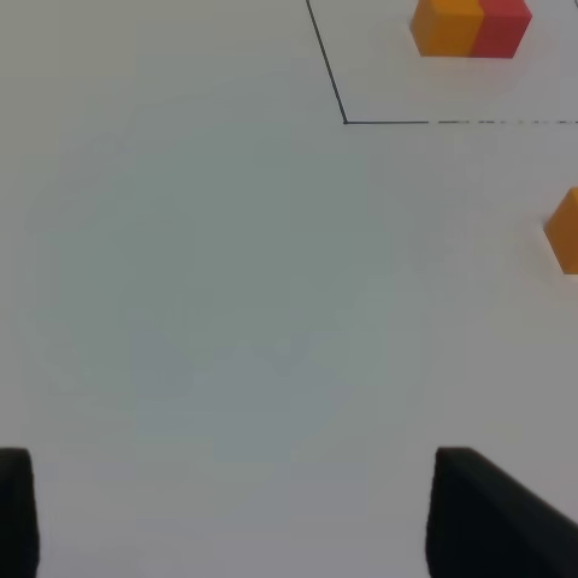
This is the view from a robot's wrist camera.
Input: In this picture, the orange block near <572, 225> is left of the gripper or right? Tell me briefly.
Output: The orange block near <572, 225> is positioned to the gripper's right.
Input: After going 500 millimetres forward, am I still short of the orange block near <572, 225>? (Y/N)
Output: N.
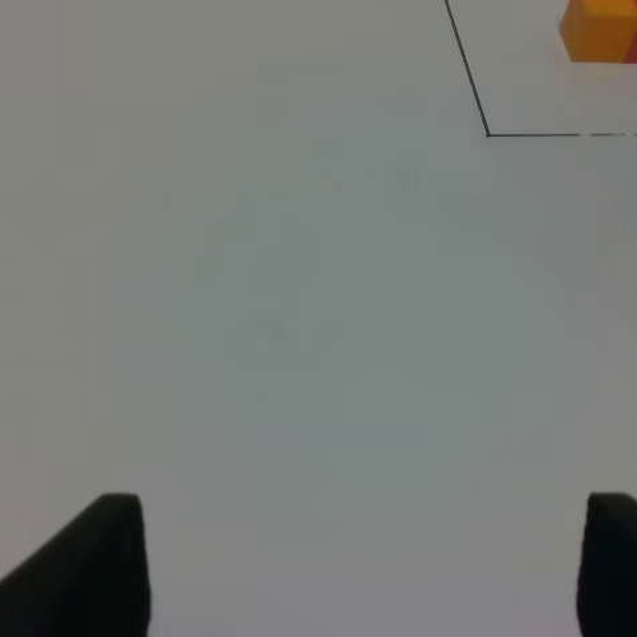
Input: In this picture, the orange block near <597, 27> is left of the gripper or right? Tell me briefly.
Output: The orange block near <597, 27> is positioned to the gripper's right.
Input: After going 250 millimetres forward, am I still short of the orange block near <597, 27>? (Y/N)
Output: Y.
